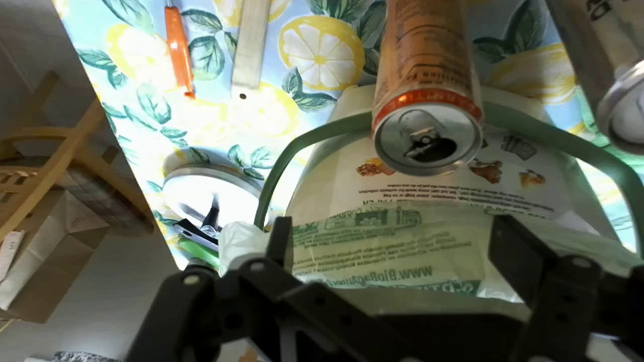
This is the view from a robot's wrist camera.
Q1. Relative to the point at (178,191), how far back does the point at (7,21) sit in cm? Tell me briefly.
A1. 72.2 cm behind.

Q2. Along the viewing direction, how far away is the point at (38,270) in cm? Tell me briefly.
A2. About 110.3 cm from the camera.

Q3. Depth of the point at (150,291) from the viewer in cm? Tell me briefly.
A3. 148.1 cm, roughly.

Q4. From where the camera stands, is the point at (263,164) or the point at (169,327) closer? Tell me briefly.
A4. Should be the point at (169,327).

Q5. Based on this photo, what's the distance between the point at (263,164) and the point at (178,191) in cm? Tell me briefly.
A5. About 12.9 cm, straight-line.

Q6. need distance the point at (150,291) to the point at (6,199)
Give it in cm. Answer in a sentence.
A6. I'd say 63.7 cm.

